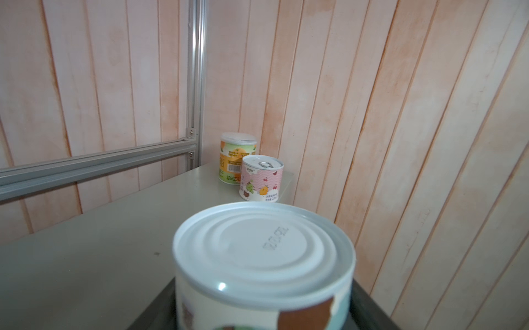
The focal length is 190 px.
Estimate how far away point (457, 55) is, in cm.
35.2
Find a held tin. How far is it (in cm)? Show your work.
Position in the image: (263, 257)
Opposite edges: (175, 265), (355, 265)
Apparent size = 355 − 175 = 180 px
Physical size ≈ 6.3 cm
Depth = focal length × physical size ÷ apparent size = 190 × 6.3 ÷ 180 = 6.7 cm
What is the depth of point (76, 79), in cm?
30.7
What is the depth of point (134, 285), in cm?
16.1
